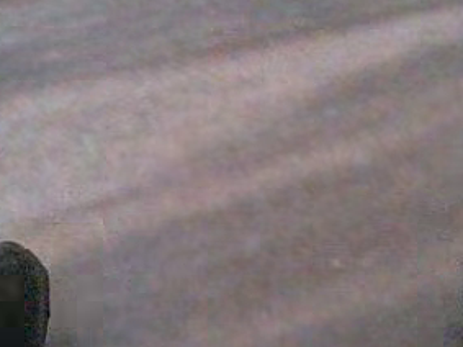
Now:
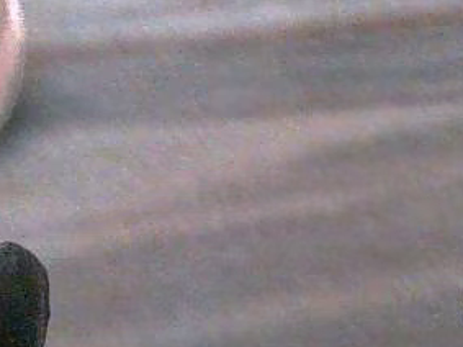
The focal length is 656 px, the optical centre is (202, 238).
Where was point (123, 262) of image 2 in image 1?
[104, 269]
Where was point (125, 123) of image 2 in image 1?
[79, 78]
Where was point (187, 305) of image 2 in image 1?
[196, 317]
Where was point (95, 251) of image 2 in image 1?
[65, 258]
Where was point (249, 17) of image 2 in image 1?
out of view
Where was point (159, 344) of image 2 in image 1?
out of view
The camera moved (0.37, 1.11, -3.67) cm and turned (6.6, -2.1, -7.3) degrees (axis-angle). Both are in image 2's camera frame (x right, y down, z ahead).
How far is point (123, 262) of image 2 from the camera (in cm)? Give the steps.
In image 1: (104, 269)
Lens distortion: small
Corrected for the turn = (104, 269) rotated by (-6.6, 2.1, 7.3) degrees = (119, 334)
Shift in y = 334 − 262 = 72 px
Pixels from centre = 334 − 238 = 96 px
Depth = (focal length × move down − pixels from centre × move ahead) / shift = (656 × 1.11 − 96 × (-3.67)) / 72 = (728.16 − (-352.32)) / 72 = 1080.48 / 72 = 15.0 cm
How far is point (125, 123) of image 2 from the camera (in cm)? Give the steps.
In image 1: (79, 78)
Lens distortion: small
Corrected for the turn = (79, 78) rotated by (-6.6, 2.1, 7.3) degrees = (122, 144)
Shift in y = 144 − 123 = 21 px
Pixels from centre = 144 − 238 = -94 px
Depth = (focal length × move down − pixels from centre × move ahead) / shift = (656 × 1.11 − (-94) × (-3.67)) / 21 = (728.16 − 344.98) / 21 = 383.18 / 21 = 18.2 cm
